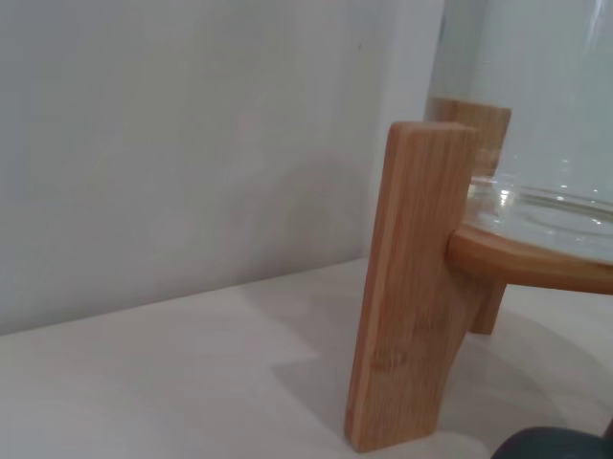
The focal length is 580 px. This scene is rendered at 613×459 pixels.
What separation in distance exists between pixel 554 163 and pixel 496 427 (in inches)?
5.33

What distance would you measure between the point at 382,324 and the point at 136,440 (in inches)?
4.59

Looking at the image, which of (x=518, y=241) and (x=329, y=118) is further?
(x=329, y=118)

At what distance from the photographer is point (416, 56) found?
1.505ft

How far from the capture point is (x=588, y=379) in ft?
1.114

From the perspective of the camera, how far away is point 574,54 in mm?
213

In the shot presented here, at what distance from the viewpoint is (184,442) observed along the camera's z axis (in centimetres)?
25.3

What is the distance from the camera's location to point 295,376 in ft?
1.012

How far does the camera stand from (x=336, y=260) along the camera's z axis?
48.1cm

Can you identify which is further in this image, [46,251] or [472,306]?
[46,251]

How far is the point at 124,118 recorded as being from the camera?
13.00 inches

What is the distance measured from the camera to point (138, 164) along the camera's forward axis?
0.346 meters

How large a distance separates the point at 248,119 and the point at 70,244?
0.135m

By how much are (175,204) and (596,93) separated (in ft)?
0.805

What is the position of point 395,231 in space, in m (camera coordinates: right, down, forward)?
(0.036, 0.000, 0.221)

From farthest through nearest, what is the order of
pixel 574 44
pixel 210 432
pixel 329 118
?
pixel 329 118 → pixel 210 432 → pixel 574 44

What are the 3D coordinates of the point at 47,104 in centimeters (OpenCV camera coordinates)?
(-13.0, -6.6, 30.3)

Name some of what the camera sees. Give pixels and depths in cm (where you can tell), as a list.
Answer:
- cup (551, 444)
- wooden stand (412, 287): 23.3 cm
